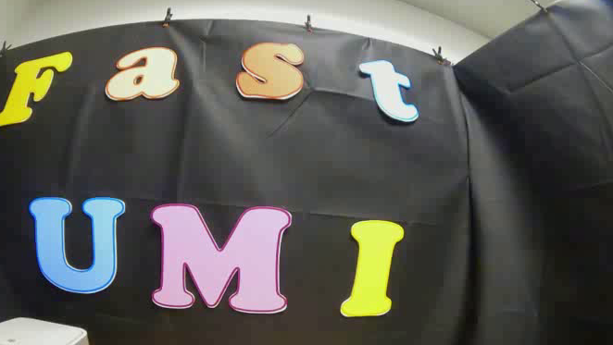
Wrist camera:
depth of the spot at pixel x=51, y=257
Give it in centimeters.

58.8

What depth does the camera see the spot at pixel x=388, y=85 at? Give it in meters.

0.946

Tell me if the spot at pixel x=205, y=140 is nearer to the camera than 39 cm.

no

